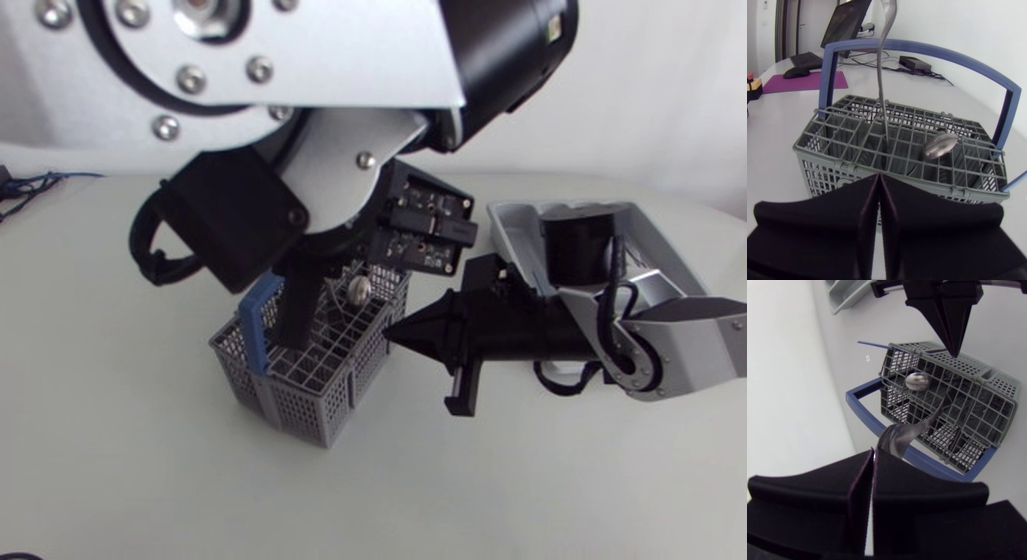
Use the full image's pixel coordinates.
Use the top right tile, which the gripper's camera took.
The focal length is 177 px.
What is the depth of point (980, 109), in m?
0.639
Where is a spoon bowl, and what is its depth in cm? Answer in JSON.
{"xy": [940, 145], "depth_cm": 14.9}
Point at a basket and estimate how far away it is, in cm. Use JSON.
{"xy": [841, 148], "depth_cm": 16.3}
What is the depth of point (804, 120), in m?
0.420
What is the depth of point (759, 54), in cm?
212.7
